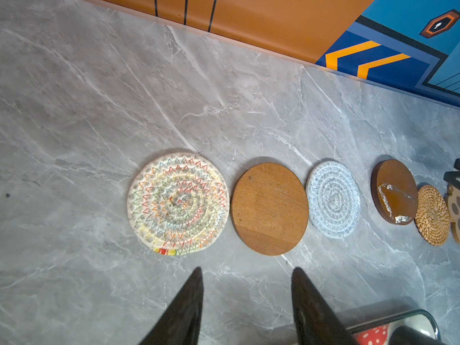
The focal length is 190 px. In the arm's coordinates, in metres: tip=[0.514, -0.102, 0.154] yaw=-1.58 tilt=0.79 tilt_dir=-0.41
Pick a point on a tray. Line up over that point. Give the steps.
Tray: at (414, 320)
Where the gripper would land: (203, 248)
Offset right in the picture ~ 0.323 m
Offset up in the picture ~ -0.114 m
Picture right, in the arm's axes = (cos(yaw), sin(yaw)) = (cos(-1.58), sin(-1.58)) = (-0.009, -1.000)
Picture up, in the arm's axes = (-sin(yaw), cos(yaw)) = (1.000, -0.009)
Move = offset right * picture right + offset up * picture up = 0.323 * (-0.009, -1.000) + (-0.114) * (1.000, -0.009) = (-0.117, -0.322) m
New position = tip + move = (0.514, -0.102) + (-0.117, -0.322) = (0.397, -0.424) m
Distance to move = sqrt((-0.117)**2 + (-0.322)**2) = 0.343 m
Already lined up (within 0.02 m)? 0.343 >= 0.02, so no
